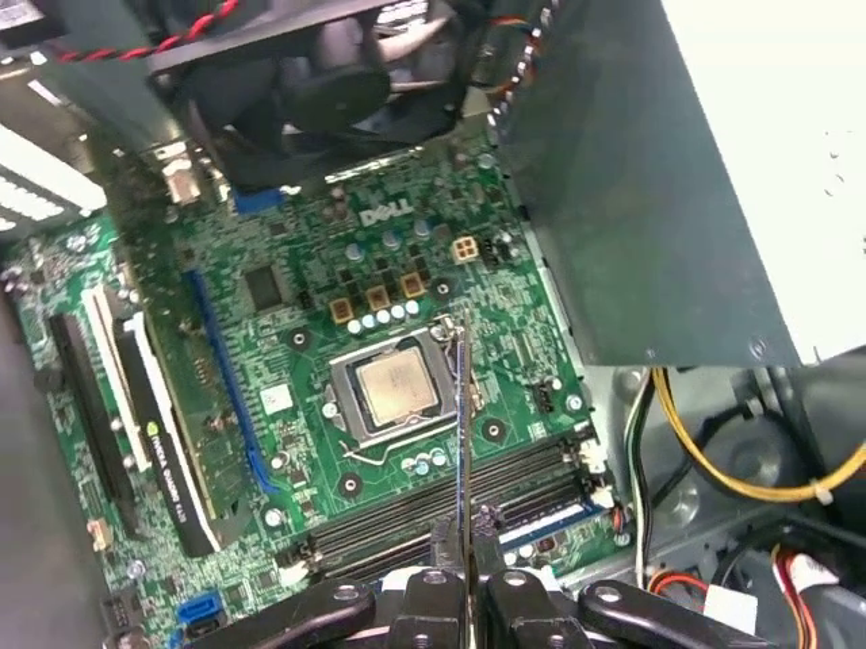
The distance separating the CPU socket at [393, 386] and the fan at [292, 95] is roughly 0.14 m.
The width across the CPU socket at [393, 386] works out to 0.06 m.
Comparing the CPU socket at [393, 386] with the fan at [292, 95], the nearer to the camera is the fan.
